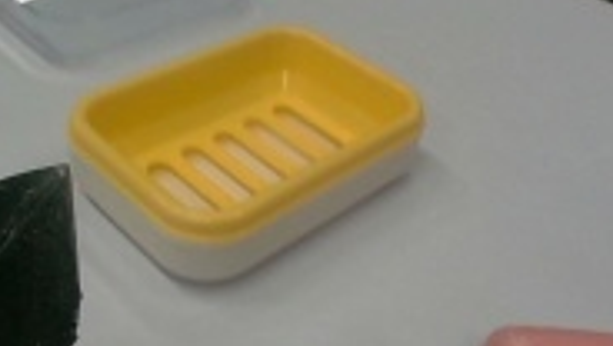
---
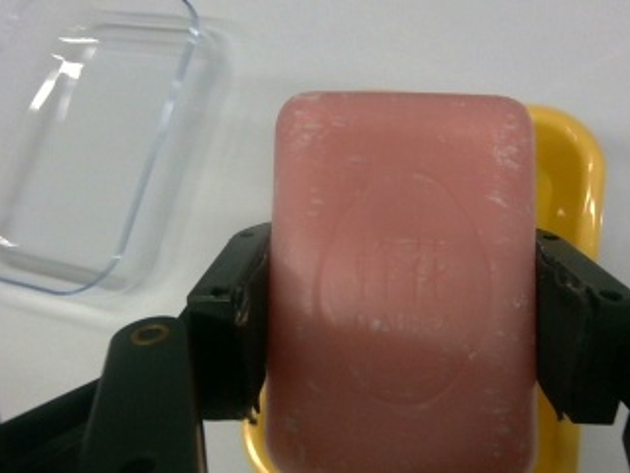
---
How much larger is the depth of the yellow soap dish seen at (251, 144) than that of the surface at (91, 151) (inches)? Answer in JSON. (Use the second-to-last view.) {"answer_in": 2.1}
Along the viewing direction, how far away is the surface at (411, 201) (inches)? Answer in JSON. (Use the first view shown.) {"answer_in": 12.2}
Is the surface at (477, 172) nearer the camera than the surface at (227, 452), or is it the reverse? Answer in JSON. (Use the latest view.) {"answer": "surface at (477, 172)"}
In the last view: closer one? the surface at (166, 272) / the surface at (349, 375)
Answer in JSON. {"answer": "surface at (349, 375)"}
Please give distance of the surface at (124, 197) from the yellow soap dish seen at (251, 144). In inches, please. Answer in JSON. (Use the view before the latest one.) {"answer_in": 3.0}
